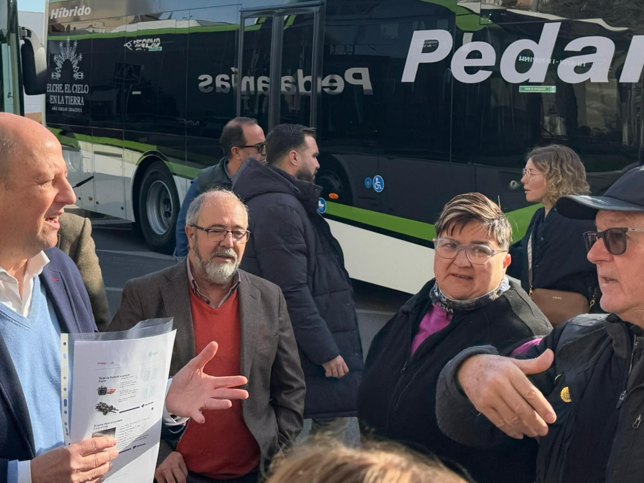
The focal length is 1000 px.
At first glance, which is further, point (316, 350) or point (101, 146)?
point (101, 146)

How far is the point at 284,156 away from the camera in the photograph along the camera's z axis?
5221 millimetres

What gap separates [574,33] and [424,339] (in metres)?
4.72

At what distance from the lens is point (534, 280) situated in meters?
4.76

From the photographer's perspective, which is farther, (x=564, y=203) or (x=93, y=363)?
(x=564, y=203)

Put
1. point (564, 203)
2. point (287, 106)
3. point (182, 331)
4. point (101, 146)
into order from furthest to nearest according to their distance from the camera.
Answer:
1. point (101, 146)
2. point (287, 106)
3. point (182, 331)
4. point (564, 203)

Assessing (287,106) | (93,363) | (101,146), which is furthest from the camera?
(101,146)

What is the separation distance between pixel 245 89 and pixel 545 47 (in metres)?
4.10

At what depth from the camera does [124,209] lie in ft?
44.6

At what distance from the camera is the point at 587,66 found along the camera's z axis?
7255 millimetres

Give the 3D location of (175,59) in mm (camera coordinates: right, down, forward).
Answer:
(-1809, -2241, 12091)

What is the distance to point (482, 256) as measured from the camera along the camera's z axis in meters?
3.16

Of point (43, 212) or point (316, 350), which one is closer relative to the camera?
point (43, 212)

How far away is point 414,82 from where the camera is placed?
28.1ft

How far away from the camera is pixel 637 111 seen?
6943 mm

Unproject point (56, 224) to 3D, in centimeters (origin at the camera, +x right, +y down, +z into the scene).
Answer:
(-72, -5, 268)

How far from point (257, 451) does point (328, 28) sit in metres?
6.61

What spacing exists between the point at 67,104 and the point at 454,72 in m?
8.13

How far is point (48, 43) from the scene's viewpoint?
15.7 meters

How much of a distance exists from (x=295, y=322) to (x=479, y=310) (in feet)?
4.66

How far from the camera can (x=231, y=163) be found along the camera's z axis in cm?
638

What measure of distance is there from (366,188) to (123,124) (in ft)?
17.4

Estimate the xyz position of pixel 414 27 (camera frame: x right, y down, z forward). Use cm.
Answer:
(79, -186, 863)
